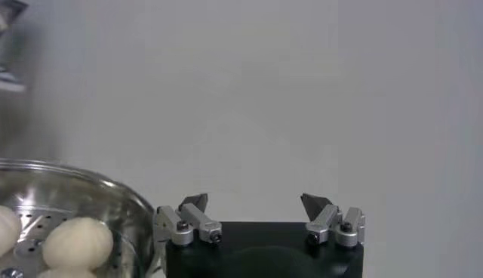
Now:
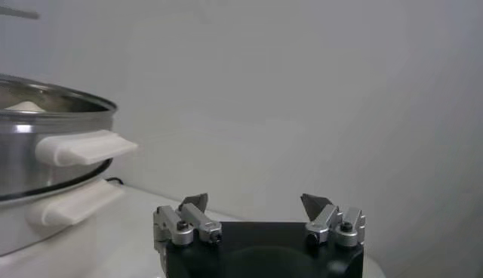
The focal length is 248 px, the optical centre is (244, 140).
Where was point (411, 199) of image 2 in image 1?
out of view
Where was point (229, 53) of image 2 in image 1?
[321, 165]
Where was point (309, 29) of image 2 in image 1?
[446, 160]
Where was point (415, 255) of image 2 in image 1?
out of view
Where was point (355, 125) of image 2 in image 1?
out of view
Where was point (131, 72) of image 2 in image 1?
[210, 158]
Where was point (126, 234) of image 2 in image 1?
out of view
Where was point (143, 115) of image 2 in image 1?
[211, 206]
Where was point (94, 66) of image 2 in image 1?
[179, 144]
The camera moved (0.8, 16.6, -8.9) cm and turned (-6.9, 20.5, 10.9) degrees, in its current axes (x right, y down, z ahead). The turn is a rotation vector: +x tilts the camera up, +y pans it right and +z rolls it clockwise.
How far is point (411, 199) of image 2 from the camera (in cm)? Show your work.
Match in image 1: out of view, so can't triangulate
Depth ≈ 50.3 cm
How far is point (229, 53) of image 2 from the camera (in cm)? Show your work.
Match in image 1: (321, 165)
Lens distortion: small
Corrected for the turn = (321, 165) rotated by (6.9, -20.5, -10.9) degrees = (231, 128)
Parallax in y = 128 - 53 = 75 px
Pixels from centre = 128 - 140 = -12 px
Depth = (focal length · move down - pixels from centre · move ahead) / parallax = (248 · 16.6 - (-12) · (-8.9)) / 75 = (4116.8 - 106.8) / 75 = 4010 / 75 = 53.5 cm
